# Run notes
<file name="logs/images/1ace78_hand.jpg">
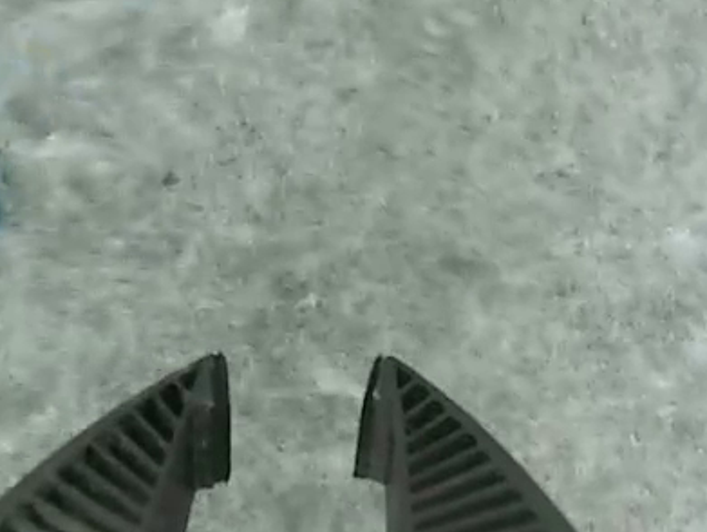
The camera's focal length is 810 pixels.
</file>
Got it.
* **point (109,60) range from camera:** 16 centimeters
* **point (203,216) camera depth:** 16 centimeters
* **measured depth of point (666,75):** 19 centimeters
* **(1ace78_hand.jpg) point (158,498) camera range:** 10 centimeters
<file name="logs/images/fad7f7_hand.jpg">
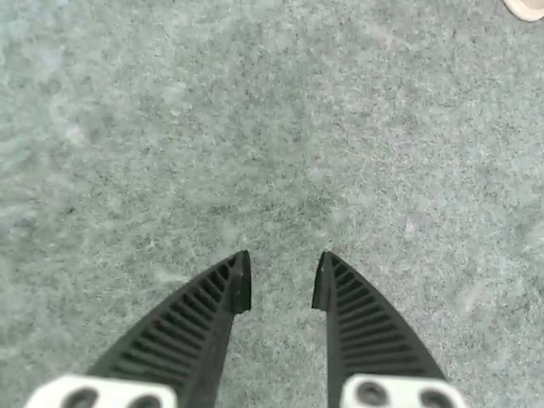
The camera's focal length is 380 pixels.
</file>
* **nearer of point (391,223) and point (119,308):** point (119,308)
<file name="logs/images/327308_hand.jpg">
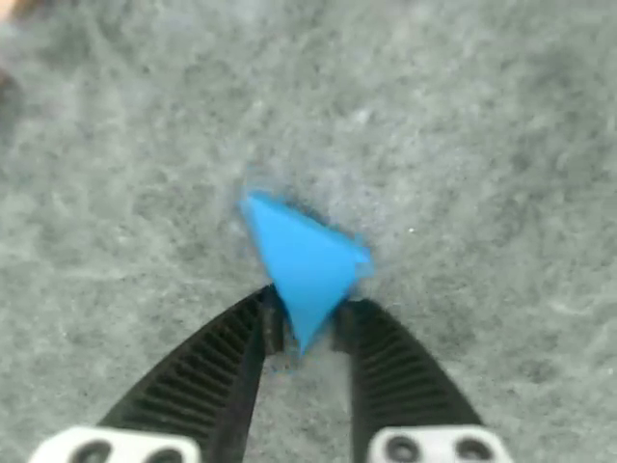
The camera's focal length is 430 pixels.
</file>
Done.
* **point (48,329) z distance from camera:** 12 centimeters
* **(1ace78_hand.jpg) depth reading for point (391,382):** 13 centimeters
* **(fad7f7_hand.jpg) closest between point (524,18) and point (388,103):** point (388,103)
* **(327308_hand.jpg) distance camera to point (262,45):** 9 centimeters
